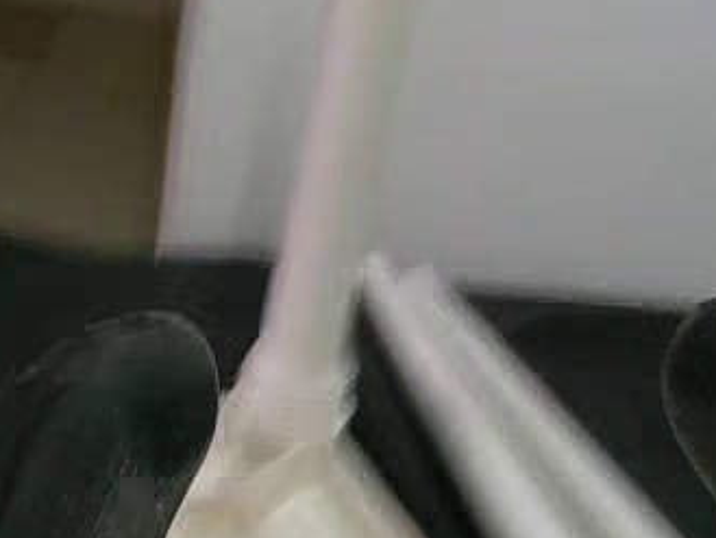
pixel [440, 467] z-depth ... 0.368 metres
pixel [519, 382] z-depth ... 0.462 metres
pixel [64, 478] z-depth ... 0.065 metres
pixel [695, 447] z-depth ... 0.094 metres
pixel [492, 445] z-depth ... 0.371 metres
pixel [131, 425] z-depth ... 0.074 metres
